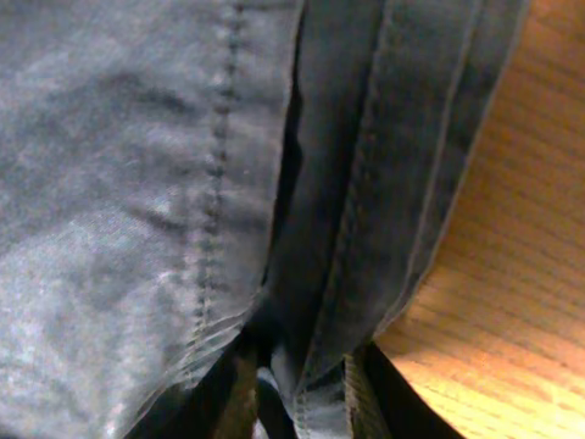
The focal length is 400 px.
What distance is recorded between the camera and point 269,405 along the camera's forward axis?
3.90 inches

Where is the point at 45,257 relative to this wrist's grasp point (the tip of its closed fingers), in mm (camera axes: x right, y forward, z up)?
(-61, 2, 25)

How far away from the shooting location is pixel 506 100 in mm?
67

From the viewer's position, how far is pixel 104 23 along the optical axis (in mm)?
74

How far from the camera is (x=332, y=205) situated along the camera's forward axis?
0.081 m

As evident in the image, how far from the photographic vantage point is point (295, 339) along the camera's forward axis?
92mm

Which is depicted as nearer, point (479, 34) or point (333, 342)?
point (479, 34)

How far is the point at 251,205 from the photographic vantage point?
84 mm

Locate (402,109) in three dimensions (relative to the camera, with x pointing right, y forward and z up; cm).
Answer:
(2.0, 7.2, 2.0)

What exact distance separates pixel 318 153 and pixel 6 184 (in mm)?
72

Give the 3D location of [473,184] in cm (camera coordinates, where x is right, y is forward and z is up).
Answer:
(3.4, 7.4, 0.7)

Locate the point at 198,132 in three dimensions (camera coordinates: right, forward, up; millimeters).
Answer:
(-19, 80, 18)

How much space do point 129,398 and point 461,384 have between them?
0.087m

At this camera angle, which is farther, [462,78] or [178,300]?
[178,300]

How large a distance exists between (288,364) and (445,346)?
0.037 m

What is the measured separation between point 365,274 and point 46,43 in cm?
7.8

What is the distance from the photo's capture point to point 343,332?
8.8 cm

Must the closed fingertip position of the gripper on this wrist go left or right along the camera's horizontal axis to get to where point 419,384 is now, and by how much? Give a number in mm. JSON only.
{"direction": "right", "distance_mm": 30}

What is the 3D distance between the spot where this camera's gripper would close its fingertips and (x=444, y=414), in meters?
0.040

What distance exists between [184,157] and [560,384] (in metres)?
0.098

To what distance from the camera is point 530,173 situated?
7.1 cm

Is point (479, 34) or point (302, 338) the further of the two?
point (302, 338)

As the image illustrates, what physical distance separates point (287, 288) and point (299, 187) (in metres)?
0.023

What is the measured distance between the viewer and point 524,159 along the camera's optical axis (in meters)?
0.070
